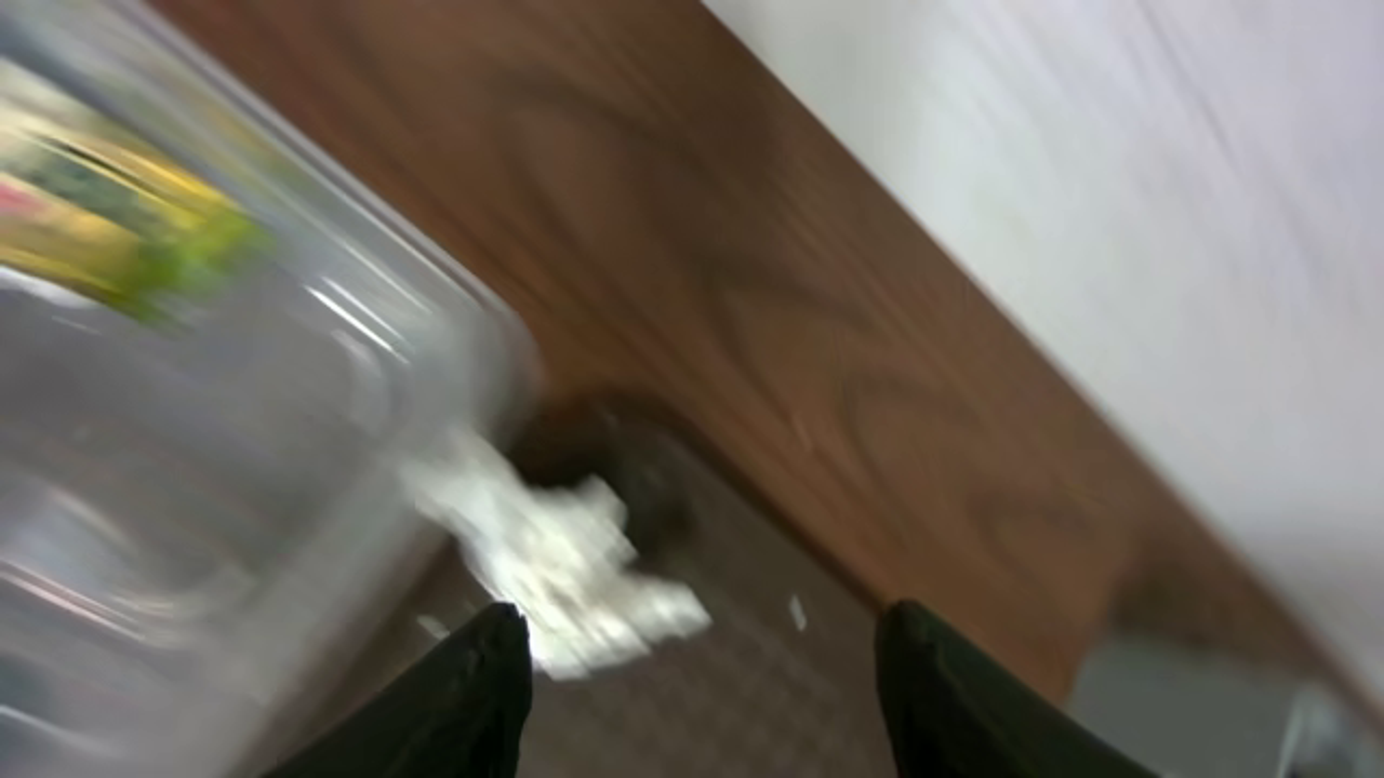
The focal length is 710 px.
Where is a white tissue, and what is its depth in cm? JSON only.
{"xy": [546, 547], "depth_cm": 25.1}
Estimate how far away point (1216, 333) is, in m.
0.34
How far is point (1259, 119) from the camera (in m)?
0.25
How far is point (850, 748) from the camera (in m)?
0.33
